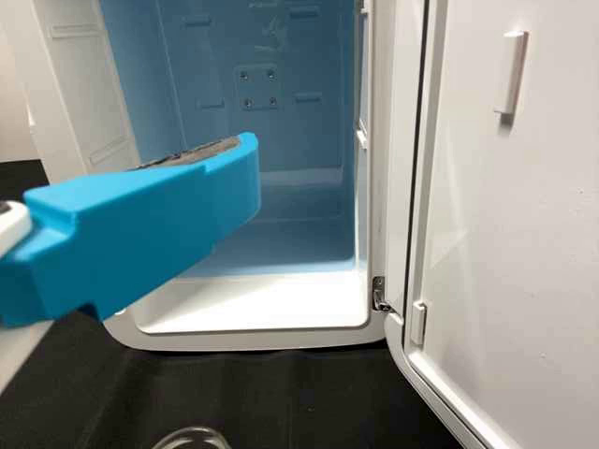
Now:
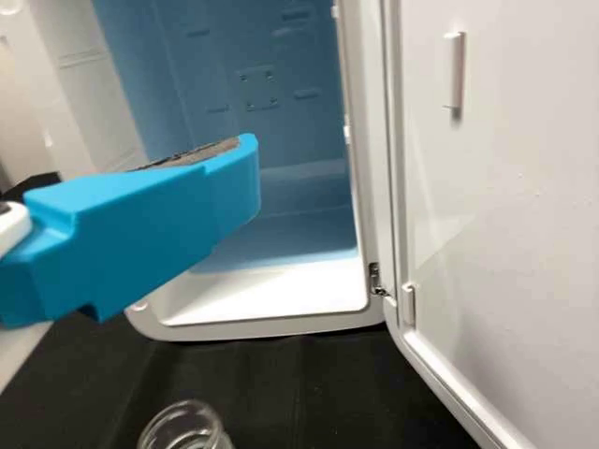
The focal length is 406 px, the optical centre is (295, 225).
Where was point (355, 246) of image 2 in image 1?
[351, 258]
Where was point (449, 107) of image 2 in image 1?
[500, 112]
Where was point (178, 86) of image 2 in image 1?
[172, 77]
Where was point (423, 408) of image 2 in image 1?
[427, 435]
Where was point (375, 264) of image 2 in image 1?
[381, 278]
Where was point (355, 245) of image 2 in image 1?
[352, 257]
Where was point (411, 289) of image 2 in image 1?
[423, 307]
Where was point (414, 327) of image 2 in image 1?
[421, 348]
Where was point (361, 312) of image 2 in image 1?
[360, 329]
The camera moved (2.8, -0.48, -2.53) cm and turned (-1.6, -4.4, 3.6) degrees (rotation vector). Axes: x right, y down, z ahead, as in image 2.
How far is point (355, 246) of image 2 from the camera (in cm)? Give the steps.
Same point in image 1: (351, 258)
Lens distortion: small
With the camera's turn undone = (351, 258) rotated by (1.6, 4.4, -3.6) degrees = (385, 242)
Parallax in x = 385 − 355 = 30 px
Pixels from centre = 385 − 295 = 90 px
Depth = (focal length × move right − pixels from centre × move ahead) ÷ parallax = (406 × 2.8 − 90 × (-2.53)) ÷ 30 = (1136.8 − (-227.7)) ÷ 30 = 1364.5 ÷ 30 = 45.5 cm
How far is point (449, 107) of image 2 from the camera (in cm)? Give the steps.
Same point in image 1: (500, 112)
Lens distortion: small
With the camera's turn undone = (500, 112) rotated by (1.6, 4.4, -3.6) degrees = (534, 80)
Parallax in x = 534 − 449 = 85 px
Pixels from centre = 534 − 295 = 239 px
Depth = (focal length × move right − pixels from centre × move ahead) ÷ parallax = (406 × 2.8 − 239 × (-2.53)) ÷ 85 = (1136.8 − (-604.67)) ÷ 85 = 1741.47 ÷ 85 = 20.5 cm
